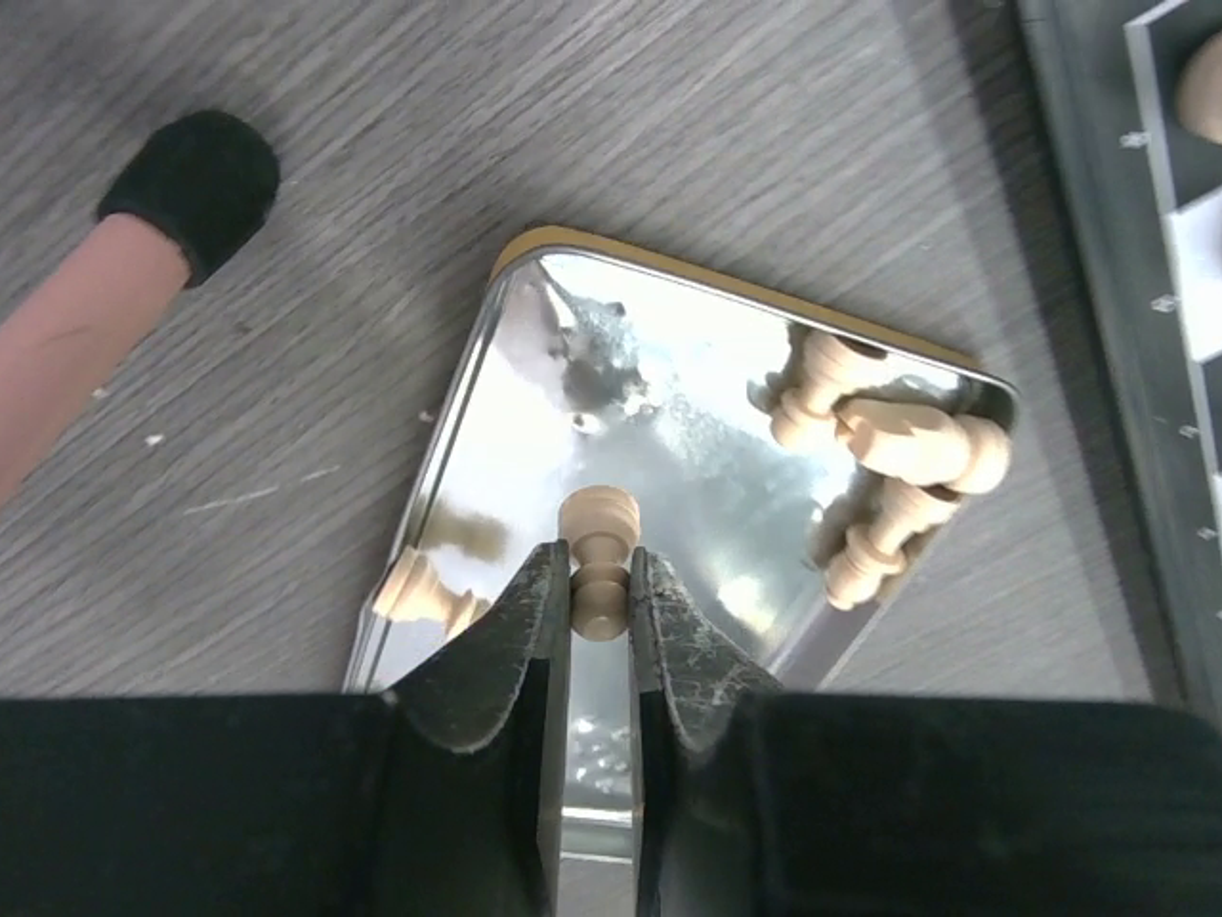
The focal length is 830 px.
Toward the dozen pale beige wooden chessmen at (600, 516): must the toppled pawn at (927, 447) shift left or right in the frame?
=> left
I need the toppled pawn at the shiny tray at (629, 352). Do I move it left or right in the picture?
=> left
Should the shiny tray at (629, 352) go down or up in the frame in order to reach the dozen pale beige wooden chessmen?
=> down
